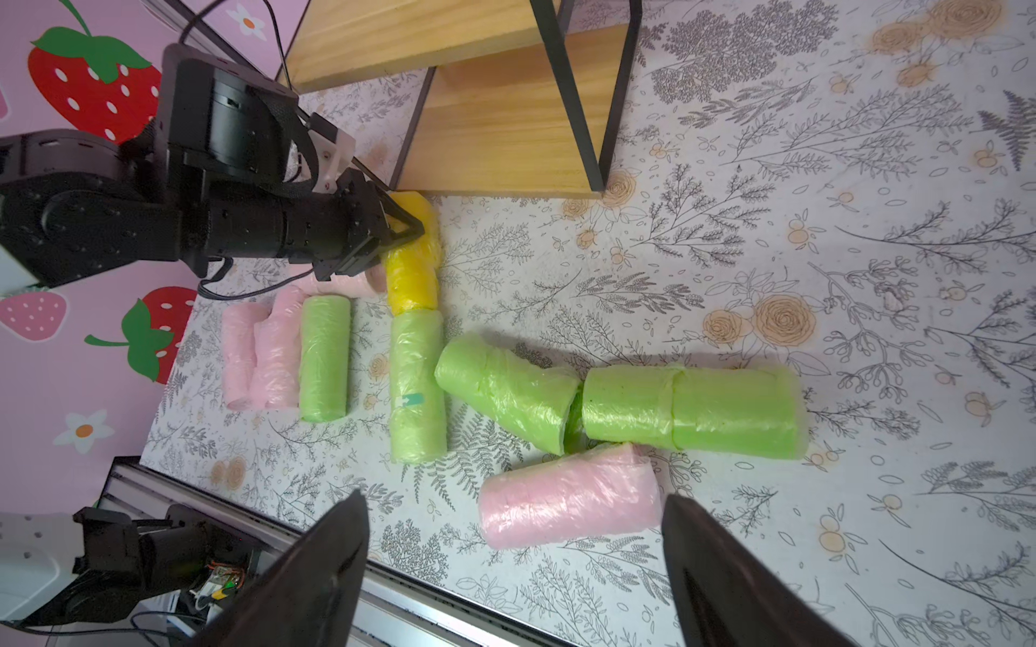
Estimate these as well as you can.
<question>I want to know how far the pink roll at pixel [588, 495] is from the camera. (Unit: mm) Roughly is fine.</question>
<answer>260 mm.</answer>
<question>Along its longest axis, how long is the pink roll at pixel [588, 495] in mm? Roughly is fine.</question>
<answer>137 mm.</answer>
